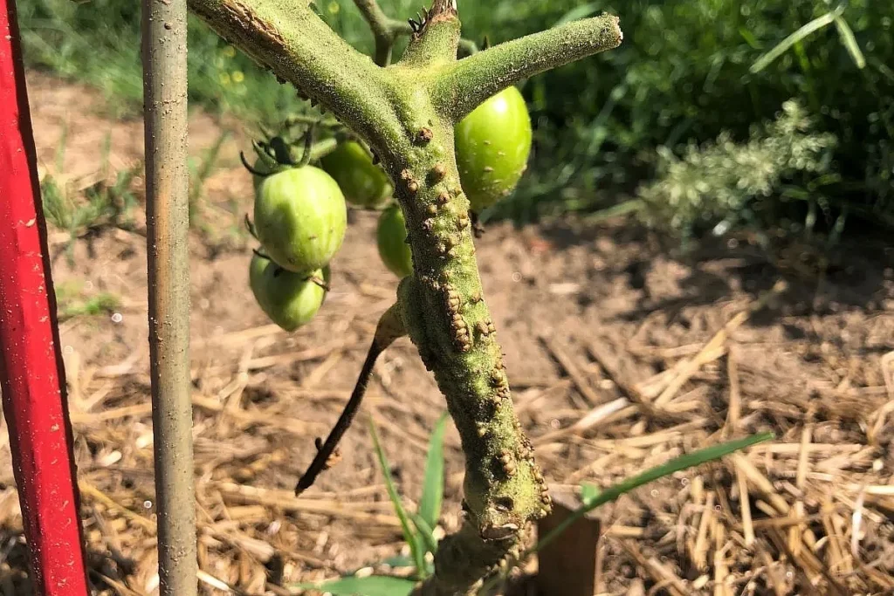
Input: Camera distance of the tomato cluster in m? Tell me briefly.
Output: The depth of the tomato cluster is 0.489 m.
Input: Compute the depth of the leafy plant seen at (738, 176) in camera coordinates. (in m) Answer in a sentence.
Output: The range from the camera to the leafy plant seen at (738, 176) is 0.992 m.
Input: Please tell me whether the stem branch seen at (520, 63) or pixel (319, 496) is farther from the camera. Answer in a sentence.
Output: Between the stem branch seen at (520, 63) and pixel (319, 496), the one lying at greater depth is pixel (319, 496).
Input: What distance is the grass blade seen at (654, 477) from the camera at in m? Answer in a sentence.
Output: The estimated depth of the grass blade seen at (654, 477) from the camera is 0.442 m.
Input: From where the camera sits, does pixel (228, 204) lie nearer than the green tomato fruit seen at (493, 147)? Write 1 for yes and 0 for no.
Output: 0
